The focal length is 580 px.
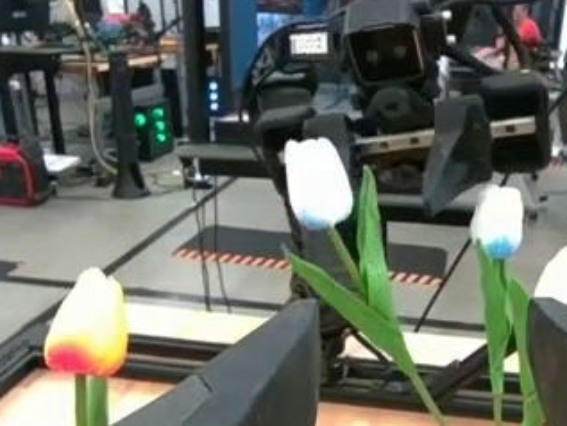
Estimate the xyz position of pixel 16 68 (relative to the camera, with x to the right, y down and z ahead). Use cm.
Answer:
(-169.2, -92.5, 403.9)

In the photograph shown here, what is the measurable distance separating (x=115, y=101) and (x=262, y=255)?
5.838 feet

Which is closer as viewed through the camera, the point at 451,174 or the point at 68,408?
the point at 451,174

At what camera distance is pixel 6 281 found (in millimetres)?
2980

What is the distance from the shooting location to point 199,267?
310.8 centimetres

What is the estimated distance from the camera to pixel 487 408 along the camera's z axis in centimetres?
63.6

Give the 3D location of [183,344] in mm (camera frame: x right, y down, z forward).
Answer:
(-129, 175, 789)

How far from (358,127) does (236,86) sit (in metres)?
0.887

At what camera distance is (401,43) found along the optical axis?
1.140 ft

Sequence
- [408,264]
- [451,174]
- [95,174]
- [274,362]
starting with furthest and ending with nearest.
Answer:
[95,174]
[408,264]
[451,174]
[274,362]

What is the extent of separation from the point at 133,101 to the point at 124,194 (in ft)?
2.234

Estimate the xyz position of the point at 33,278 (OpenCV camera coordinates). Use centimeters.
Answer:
(-120.5, 32.3, 301.9)

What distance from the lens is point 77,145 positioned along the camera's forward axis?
4.823 metres

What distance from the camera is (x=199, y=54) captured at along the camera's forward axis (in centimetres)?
130.5

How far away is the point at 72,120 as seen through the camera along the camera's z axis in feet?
16.024

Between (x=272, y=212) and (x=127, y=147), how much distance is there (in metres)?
1.198

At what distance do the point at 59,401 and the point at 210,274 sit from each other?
229.1 centimetres

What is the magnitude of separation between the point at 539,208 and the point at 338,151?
387.7 cm

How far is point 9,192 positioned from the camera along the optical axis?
13.192 ft

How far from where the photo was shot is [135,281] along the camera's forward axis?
296.1cm

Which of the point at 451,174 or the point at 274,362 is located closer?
the point at 274,362

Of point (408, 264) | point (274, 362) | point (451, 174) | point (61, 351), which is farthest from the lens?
point (408, 264)

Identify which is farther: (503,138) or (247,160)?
(247,160)
